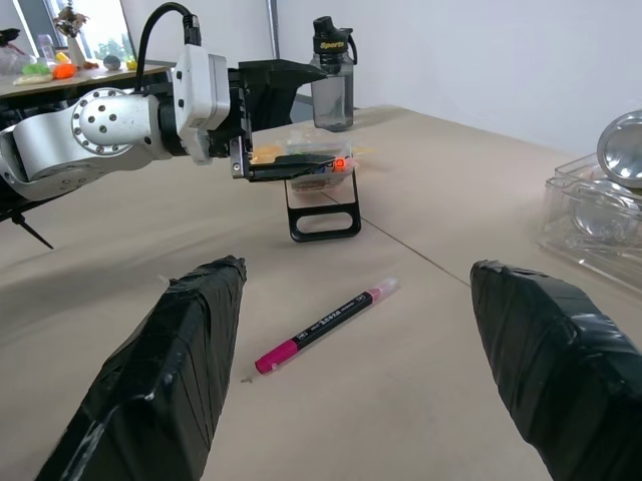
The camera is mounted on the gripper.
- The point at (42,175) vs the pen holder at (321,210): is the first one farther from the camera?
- Nope
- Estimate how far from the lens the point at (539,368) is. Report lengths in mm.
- 69 mm
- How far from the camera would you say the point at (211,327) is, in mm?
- 74 mm
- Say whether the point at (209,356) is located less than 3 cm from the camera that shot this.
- Nope
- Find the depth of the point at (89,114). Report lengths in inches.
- 11.6 in
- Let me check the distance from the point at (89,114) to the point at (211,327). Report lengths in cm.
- 29.0 cm
